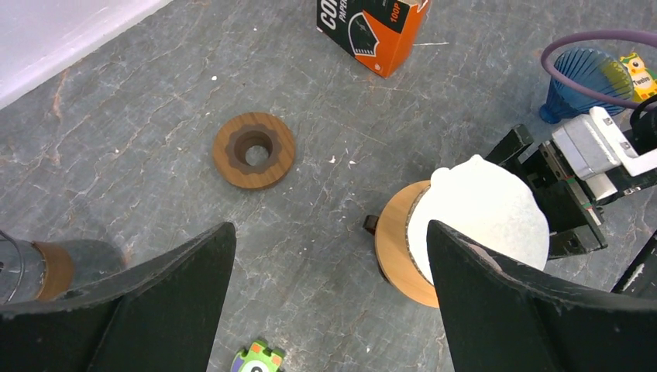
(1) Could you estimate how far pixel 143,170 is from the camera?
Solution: 0.421 metres
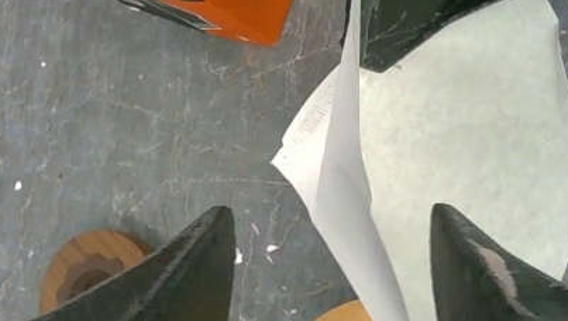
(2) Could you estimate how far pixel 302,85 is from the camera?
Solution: 0.404 metres
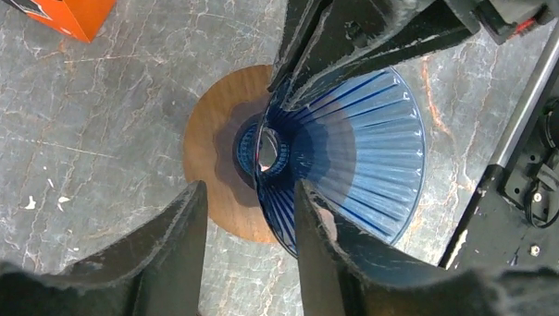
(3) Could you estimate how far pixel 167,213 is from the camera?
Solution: 0.107 metres
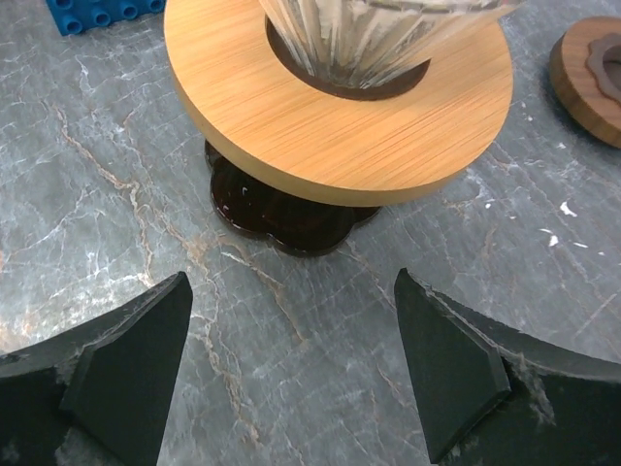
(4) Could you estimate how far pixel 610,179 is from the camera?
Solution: 0.270 metres
